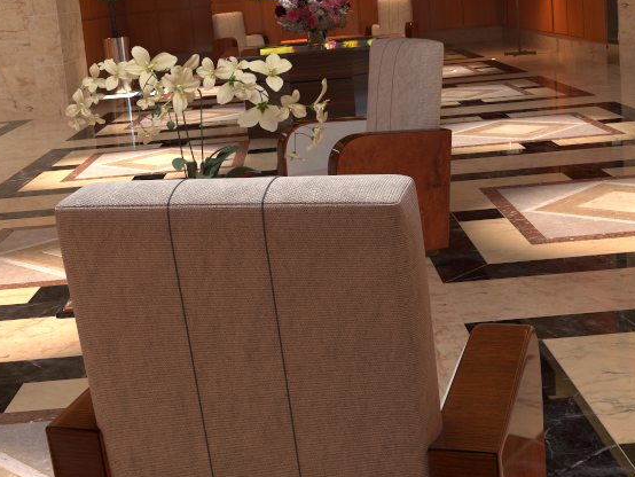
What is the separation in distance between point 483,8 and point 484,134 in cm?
1146

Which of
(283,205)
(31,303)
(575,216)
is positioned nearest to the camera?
(283,205)

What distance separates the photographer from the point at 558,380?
3138 millimetres

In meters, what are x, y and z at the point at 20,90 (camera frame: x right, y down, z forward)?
(-3.56, -1.77, 12.00)

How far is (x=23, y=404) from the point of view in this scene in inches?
130

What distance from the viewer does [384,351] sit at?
1.44 metres

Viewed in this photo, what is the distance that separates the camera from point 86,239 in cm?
151

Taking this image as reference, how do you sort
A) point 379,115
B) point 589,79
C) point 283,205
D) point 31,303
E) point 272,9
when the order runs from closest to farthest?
point 283,205 → point 31,303 → point 379,115 → point 589,79 → point 272,9

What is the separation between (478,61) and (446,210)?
409 inches

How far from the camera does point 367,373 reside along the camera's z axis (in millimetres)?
1458

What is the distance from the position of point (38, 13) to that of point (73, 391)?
9.34 meters

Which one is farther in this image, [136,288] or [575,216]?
[575,216]

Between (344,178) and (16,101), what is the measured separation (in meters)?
11.3

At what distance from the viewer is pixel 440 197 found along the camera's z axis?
4.51 meters

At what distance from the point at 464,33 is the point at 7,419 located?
16647mm

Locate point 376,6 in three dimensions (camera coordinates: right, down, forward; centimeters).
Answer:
(97, -381, 1646)

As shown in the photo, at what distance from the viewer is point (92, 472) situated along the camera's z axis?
167 cm

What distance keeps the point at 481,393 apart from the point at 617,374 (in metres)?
1.67

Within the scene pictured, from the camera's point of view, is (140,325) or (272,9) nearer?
(140,325)

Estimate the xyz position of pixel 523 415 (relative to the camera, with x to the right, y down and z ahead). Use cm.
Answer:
(34, 29, 171)

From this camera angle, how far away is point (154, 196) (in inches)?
58.0

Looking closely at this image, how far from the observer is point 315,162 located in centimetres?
491
